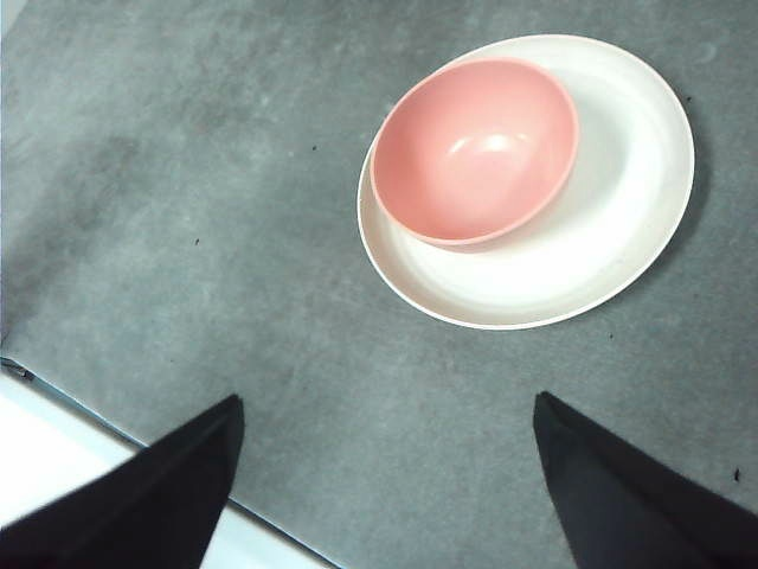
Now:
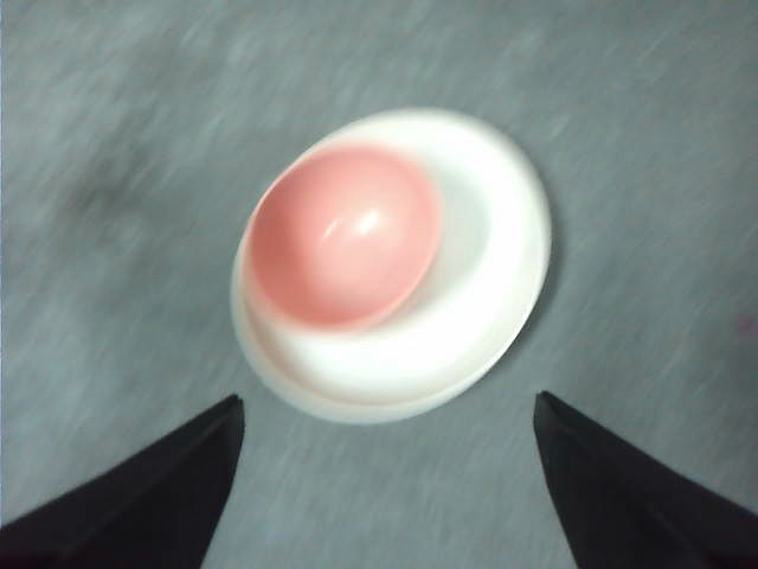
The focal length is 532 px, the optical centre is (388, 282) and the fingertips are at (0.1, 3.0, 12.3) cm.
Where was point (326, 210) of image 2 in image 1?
[454, 126]
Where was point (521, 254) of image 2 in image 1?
[662, 181]
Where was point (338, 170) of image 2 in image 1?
[470, 83]
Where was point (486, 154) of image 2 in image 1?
[627, 77]
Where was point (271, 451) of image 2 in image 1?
[386, 354]
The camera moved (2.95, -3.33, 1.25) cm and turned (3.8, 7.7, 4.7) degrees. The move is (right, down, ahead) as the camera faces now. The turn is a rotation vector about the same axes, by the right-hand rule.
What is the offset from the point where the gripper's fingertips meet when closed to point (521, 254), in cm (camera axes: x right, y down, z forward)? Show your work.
Same point in image 1: (662, 181)
Lens distortion: small
Without the rotation = (662, 181) rotated by (-3.8, -7.7, -4.7) degrees = (568, 204)
Parallax in y = 204 - 254 = -50 px
Pixels from centre = 204 - 282 = -78 px
Depth = (focal length × move down - pixels from centre × move ahead) / parallax = (532 × (-3.33) - (-78) × 1.25) / (-50) = (-1771.56 - (-97.5)) / (-50) = -1674.06 / (-50) = 33.5 cm
Right of the camera = (x - centre x) × depth / focal length = (521 - 388) × 33.5 / 532 = 8.4 cm
Down from the camera = (y - centre y) × depth / focal length = (254 - 282) × 33.5 / 532 = -1.8 cm
From the fingertips = (right, down, depth) - fingertips = (8.4, -1.8, 33.5) - (0.1, 3.0, 12.3) = (8.3, -4.8, 21.2) cm
Between the fingers? no
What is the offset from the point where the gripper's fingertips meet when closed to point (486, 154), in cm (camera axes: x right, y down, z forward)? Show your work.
Same point in image 1: (627, 77)
Lens distortion: small
Without the rotation = (627, 77) rotated by (-3.8, -7.7, -4.7) degrees = (527, 110)
Parallax in y = 110 - 154 = -44 px
Pixels from centre = 110 - 282 = -172 px
Depth = (focal length × move down - pixels from centre × move ahead) / parallax = (532 × (-3.33) - (-172) × 1.25) / (-44) = (-1771.56 - (-215)) / (-44) = -1556.56 / (-44) = 35.4 cm
Right of the camera = (x - centre x) × depth / focal length = (486 - 388) × 35.4 / 532 = 6.5 cm
Down from the camera = (y - centre y) × depth / focal length = (154 - 282) × 35.4 / 532 = -8.5 cm
From the fingertips = (right, down, depth) - fingertips = (6.5, -8.5, 35.4) - (0.1, 3.0, 12.3) = (6.4, -11.5, 23.1) cm
Between the fingers? no
